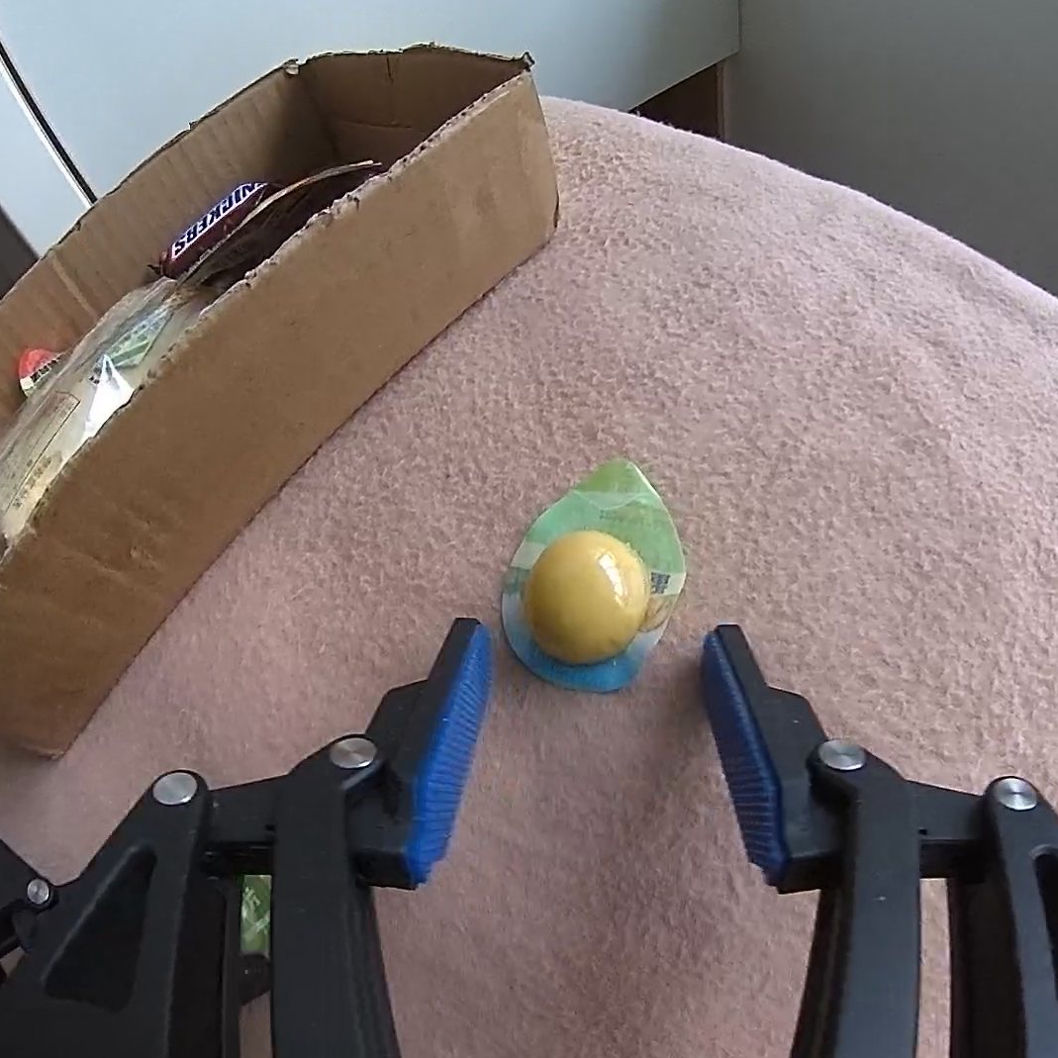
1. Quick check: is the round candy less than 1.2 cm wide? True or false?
False
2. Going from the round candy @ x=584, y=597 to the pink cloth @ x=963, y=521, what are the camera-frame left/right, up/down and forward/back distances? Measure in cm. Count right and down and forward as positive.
[9.1, -1.3, 1.1]
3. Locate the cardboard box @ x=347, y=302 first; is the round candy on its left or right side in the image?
right
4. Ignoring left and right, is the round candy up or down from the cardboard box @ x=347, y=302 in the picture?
down
